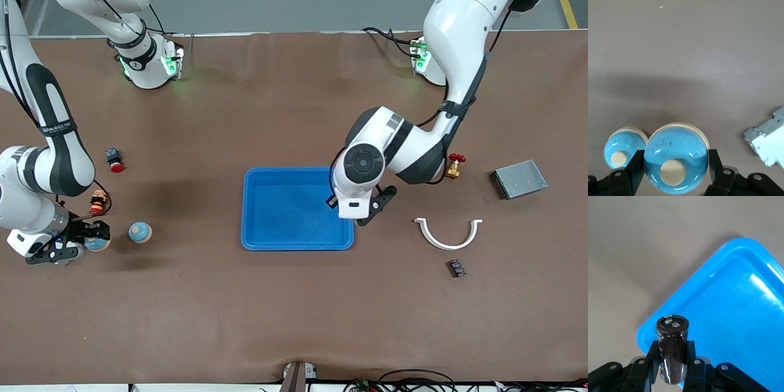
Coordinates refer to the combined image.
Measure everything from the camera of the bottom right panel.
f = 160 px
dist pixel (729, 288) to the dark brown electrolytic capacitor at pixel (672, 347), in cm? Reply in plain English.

The distance is about 15.7cm.

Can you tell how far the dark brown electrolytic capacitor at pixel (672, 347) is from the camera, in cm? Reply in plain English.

Looks like 13.6cm.

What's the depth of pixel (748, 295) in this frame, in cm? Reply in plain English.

The camera is 25.7cm from pixel (748, 295).

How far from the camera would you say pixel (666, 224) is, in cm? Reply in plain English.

I'd say 25.1cm.

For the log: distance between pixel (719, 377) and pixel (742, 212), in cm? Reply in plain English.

Best guess: 22.2cm.

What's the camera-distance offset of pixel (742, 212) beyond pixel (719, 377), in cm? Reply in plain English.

That's about 12.5cm.

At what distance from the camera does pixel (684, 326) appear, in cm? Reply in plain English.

The camera is 13.9cm from pixel (684, 326).

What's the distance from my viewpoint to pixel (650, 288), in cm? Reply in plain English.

28.6cm.

